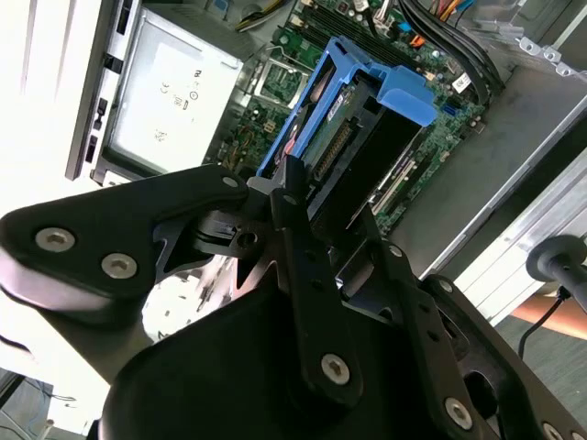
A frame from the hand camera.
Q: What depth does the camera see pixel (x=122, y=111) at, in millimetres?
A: The camera is 293 mm from pixel (x=122, y=111).
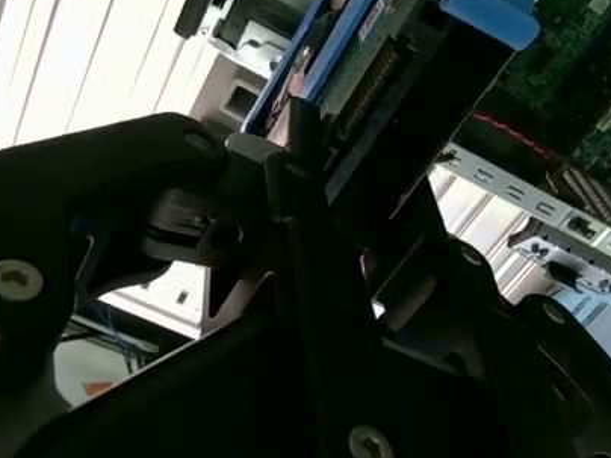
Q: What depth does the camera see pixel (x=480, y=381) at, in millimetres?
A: The camera is 90 mm from pixel (x=480, y=381).
